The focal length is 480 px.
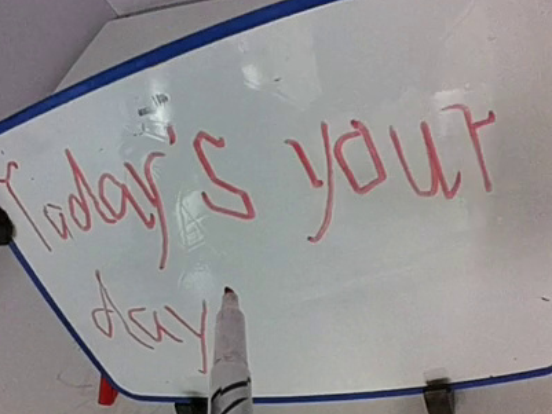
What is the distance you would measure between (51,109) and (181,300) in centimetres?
11.5

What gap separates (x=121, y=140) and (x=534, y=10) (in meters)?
0.168

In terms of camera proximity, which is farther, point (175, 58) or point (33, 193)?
point (33, 193)

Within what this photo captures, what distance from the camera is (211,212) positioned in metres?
0.204

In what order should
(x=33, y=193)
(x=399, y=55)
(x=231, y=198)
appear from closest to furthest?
(x=399, y=55), (x=231, y=198), (x=33, y=193)

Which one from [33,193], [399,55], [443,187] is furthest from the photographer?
[33,193]

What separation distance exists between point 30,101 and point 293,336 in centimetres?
65.1

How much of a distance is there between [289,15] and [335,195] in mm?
72

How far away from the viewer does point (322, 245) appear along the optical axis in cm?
20.1

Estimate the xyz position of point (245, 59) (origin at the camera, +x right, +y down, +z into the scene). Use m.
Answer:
(-0.010, -0.053, 0.165)

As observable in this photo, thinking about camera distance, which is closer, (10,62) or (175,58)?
(175,58)

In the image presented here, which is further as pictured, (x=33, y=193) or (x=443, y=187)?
(x=33, y=193)

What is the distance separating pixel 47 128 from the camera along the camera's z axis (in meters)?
0.199

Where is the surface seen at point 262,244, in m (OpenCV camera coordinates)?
(-0.006, 0.016, 0.208)

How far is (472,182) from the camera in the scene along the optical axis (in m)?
0.171

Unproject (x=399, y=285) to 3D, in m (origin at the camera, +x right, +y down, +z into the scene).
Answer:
(0.055, 0.035, 0.204)

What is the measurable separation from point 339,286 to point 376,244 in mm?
29

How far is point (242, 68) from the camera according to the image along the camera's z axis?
0.548ft

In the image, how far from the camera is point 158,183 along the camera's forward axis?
0.202m

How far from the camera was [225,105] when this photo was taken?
17.6 cm

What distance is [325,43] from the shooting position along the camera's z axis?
0.156 metres

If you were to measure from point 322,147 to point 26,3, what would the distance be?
0.695 m

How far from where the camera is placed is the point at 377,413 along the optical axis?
0.878ft
